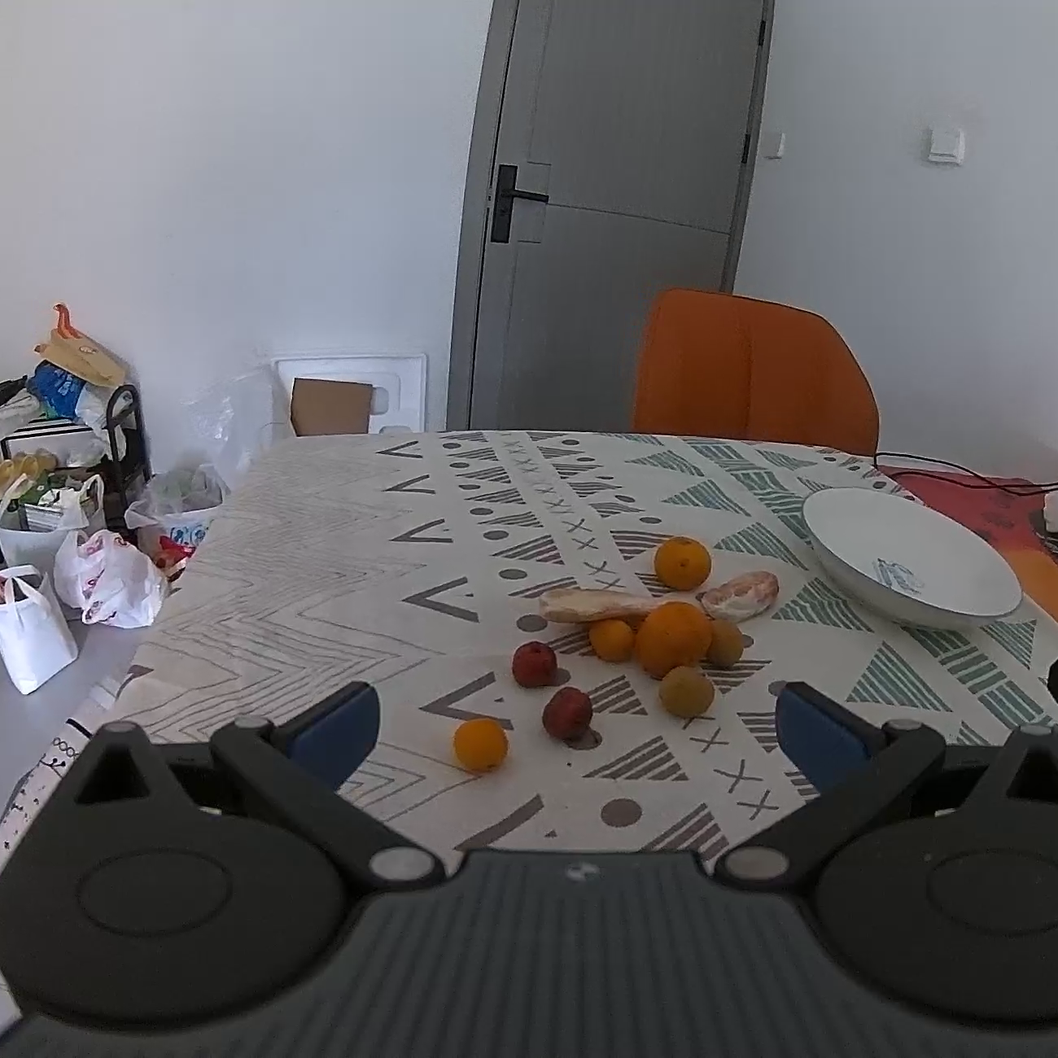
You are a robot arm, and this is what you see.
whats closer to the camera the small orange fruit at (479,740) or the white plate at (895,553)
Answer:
The small orange fruit.
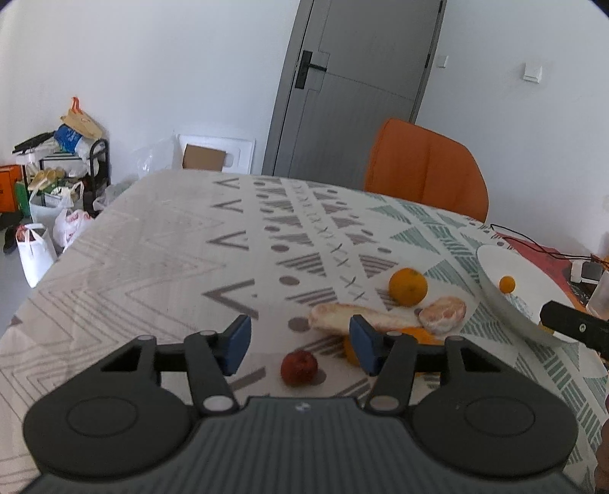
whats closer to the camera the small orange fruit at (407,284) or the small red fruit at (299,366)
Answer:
The small red fruit.
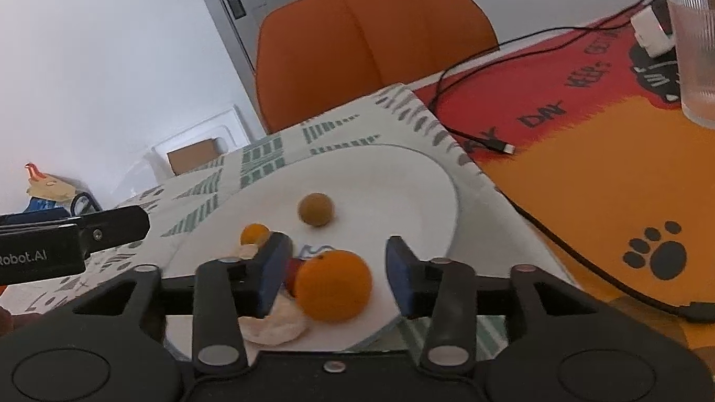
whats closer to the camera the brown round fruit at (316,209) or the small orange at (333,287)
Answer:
The small orange.
